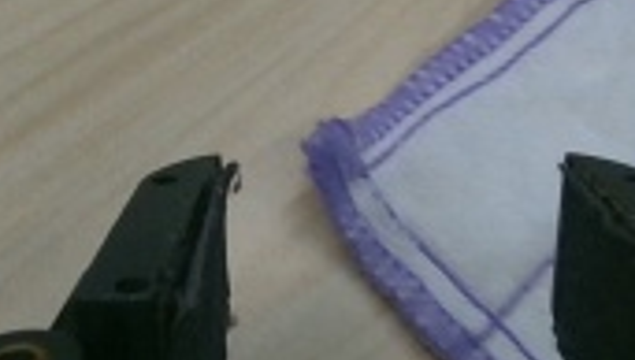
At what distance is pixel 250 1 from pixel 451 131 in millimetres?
49

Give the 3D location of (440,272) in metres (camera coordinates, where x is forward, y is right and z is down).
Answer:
(0.143, 0.022, 0.016)

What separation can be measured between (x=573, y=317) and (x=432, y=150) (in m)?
0.063

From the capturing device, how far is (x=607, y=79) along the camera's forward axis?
6.46 inches

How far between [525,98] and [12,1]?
105 mm

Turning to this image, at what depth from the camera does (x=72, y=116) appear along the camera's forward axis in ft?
0.498

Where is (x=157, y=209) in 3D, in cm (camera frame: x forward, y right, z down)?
(8.8, -1.7, 0.3)

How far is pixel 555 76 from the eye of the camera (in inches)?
6.43

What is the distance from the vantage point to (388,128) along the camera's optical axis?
155mm

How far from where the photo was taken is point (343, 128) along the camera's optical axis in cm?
15.5

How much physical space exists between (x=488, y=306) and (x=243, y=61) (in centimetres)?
6.7

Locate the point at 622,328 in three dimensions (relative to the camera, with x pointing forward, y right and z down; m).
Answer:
(0.083, 0.032, 0.015)

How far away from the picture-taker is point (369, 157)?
152mm

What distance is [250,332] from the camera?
0.448 feet

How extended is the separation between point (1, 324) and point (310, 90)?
0.228ft

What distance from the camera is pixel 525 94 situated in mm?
161

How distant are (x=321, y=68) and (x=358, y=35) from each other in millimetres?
11

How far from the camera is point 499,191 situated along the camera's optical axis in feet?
0.497
